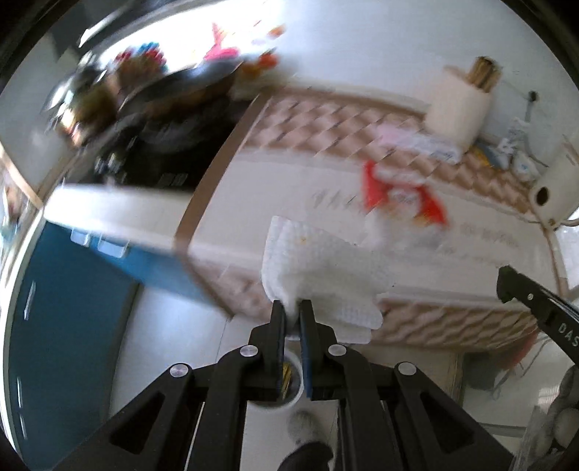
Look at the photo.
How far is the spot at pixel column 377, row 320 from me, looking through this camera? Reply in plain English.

13.2 cm.

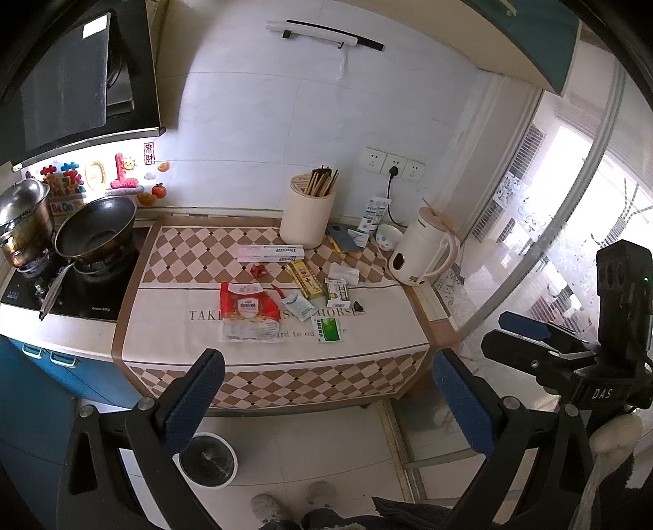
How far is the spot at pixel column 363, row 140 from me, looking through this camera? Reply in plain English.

74.6 cm.

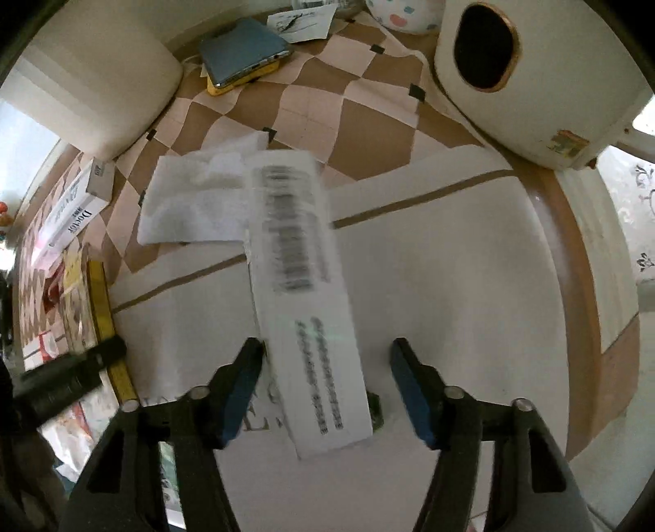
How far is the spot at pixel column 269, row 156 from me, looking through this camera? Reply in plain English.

12.3 cm.

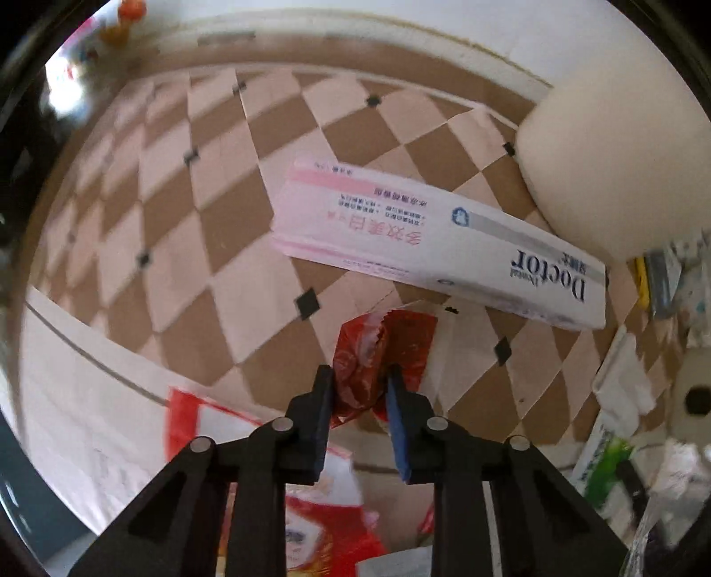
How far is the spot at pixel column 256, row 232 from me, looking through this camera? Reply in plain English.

15.0 cm.

